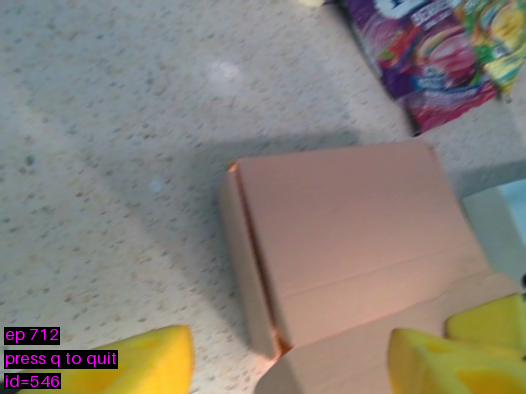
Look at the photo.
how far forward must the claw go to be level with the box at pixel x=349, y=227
4.1 inches along the approach axis.
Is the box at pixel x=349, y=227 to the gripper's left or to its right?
Right, judging by the image.
